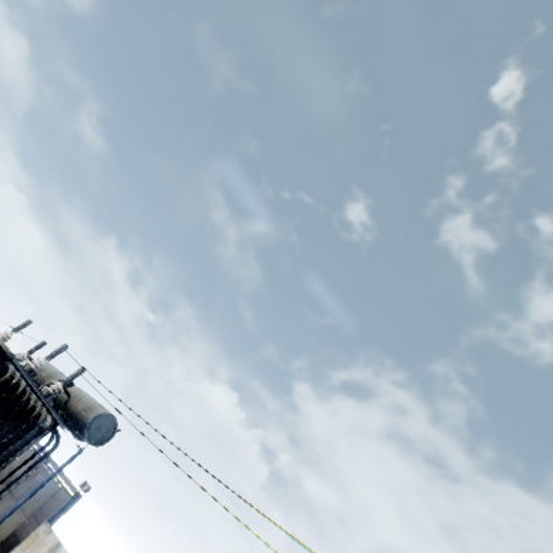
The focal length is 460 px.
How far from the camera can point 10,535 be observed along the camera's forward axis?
27.9 metres

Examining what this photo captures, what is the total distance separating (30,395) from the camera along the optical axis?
28.5 feet

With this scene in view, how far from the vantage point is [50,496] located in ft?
98.0

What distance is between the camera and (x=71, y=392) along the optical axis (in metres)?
10.7

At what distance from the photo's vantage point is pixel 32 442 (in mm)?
8517
